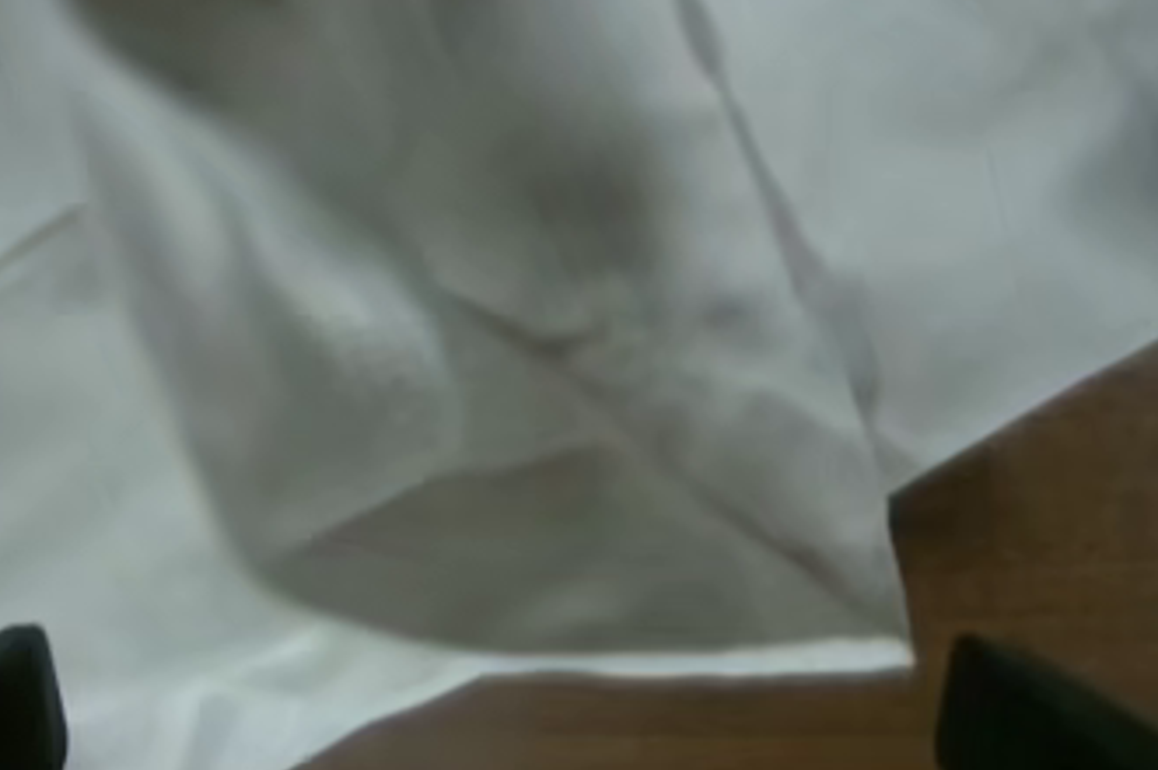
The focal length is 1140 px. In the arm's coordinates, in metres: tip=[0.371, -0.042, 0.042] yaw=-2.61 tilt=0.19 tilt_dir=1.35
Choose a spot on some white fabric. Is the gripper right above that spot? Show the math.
White fabric: at (330, 295)
Going straight down, the gripper lands at: (582, 319)
Offset right in the picture ~ -0.032 m
Offset up in the picture ~ 0.001 m
Picture right, in the arm's axes = (cos(yaw), sin(yaw)) = (cos(-2.61), sin(-2.61)) = (-0.862, -0.507)
Picture up, in the arm's axes = (-sin(yaw), cos(yaw)) = (0.507, -0.862)
Move = offset right * picture right + offset up * picture up = -0.032 * (-0.862, -0.507) + 0.001 * (0.507, -0.862) = (0.028, 0.015) m
Goal = tip + move = (0.371, -0.042) + (0.028, 0.015) = (0.399, -0.027) m
Length of the move = sqrt(0.028**2 + 0.015**2) = 0.032 m
Lined up (within 0.02 m)? 0.032 >= 0.02, so no
